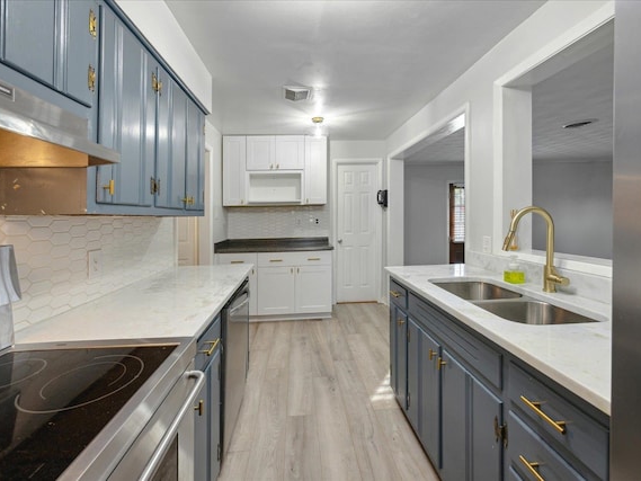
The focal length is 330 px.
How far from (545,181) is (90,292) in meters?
7.14

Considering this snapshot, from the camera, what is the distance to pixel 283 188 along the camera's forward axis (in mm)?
4727

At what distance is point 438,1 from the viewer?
71.1 inches

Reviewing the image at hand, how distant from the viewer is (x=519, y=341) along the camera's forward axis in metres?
0.97

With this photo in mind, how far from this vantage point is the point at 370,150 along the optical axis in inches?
193

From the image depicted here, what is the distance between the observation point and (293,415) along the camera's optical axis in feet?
7.22

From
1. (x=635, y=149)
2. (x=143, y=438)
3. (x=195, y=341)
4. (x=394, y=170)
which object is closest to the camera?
(x=635, y=149)

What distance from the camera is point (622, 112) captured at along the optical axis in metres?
0.56

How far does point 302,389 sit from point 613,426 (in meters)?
2.21

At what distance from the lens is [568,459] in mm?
796

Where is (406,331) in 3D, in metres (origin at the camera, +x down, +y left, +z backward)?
(0.57, -0.53, -2.03)

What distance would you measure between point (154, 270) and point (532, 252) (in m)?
2.52

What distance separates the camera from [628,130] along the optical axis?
1.79 feet

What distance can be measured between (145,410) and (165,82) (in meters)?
1.72

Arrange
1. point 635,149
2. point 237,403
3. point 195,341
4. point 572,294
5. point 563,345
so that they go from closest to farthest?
point 635,149 → point 563,345 → point 195,341 → point 572,294 → point 237,403

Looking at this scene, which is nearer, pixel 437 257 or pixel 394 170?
pixel 394 170

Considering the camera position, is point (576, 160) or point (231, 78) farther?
point (576, 160)

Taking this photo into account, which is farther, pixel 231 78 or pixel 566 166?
pixel 566 166

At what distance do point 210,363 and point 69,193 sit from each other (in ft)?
2.71

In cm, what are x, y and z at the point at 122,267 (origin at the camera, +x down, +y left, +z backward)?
(15, 112, -184)

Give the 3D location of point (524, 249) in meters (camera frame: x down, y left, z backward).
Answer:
(0.06, -1.33, -2.12)

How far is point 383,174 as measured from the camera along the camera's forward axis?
16.0 ft

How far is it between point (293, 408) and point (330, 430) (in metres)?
0.35
